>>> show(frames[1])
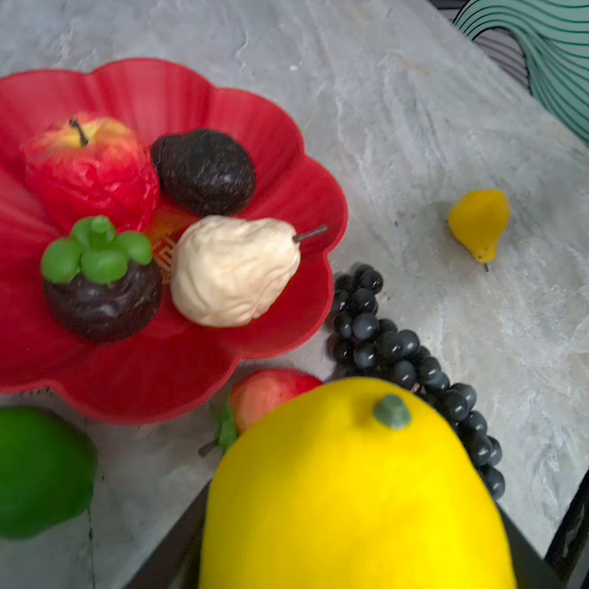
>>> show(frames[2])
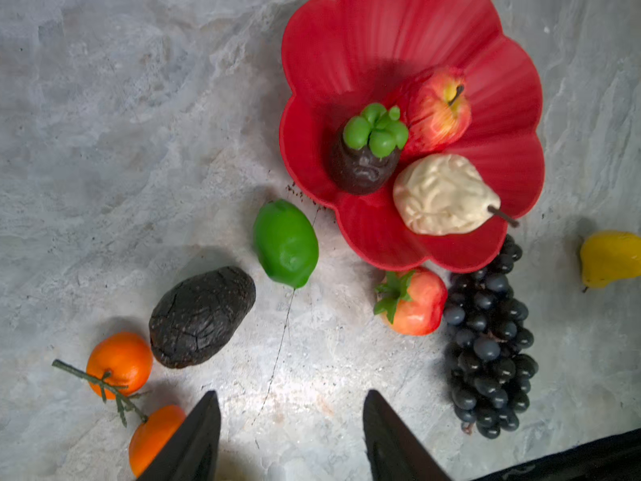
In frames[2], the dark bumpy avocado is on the left.
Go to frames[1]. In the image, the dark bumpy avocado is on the left.
